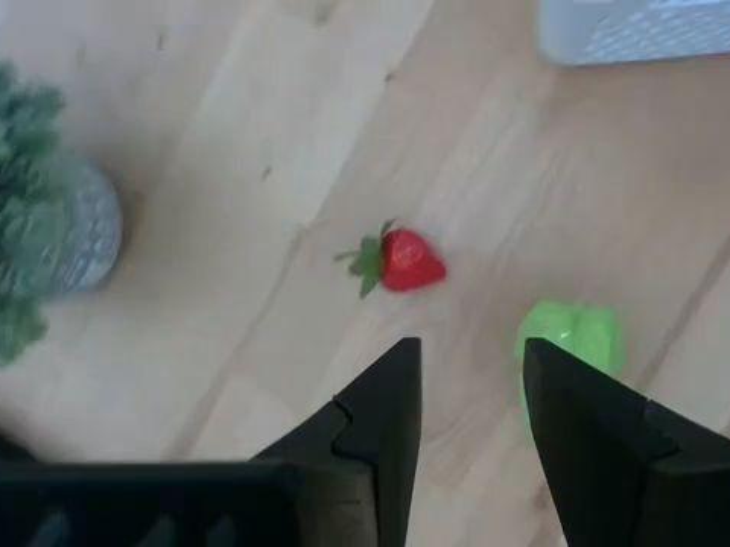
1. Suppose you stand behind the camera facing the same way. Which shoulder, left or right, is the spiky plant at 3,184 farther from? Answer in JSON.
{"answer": "right"}
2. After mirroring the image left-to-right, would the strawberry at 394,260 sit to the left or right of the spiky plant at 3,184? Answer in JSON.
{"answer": "left"}
